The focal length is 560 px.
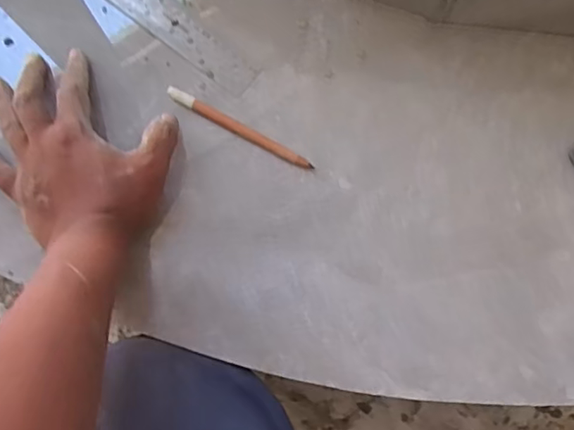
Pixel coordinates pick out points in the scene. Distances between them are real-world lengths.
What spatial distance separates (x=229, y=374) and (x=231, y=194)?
0.144m

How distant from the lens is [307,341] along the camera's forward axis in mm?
454

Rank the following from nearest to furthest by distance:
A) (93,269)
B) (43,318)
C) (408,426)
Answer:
(43,318) < (93,269) < (408,426)

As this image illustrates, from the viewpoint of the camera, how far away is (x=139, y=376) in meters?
0.410

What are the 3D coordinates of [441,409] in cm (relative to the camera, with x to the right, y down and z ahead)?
(17.8, 22.5, 63.2)

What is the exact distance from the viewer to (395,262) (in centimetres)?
46.5

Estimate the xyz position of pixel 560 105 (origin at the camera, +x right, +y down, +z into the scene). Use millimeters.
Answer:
(248, -99, 495)

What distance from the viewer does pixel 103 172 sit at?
413mm

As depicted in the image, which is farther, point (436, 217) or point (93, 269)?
point (436, 217)

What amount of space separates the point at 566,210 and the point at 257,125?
28.0cm

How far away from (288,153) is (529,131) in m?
0.218

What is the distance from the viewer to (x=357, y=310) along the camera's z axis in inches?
18.07

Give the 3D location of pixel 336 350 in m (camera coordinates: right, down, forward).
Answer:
(0.040, 0.110, 0.452)

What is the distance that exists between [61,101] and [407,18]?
11.61 inches

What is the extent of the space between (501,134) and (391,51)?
0.121 m

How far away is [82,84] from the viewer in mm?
447

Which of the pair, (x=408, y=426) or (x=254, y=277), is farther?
(x=408, y=426)

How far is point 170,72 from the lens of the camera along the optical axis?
47.6 cm

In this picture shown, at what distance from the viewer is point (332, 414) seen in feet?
2.060

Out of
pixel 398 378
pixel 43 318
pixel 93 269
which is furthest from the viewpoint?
pixel 398 378

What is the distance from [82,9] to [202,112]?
0.429 ft

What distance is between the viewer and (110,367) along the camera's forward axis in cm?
40.4

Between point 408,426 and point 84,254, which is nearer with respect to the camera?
point 84,254
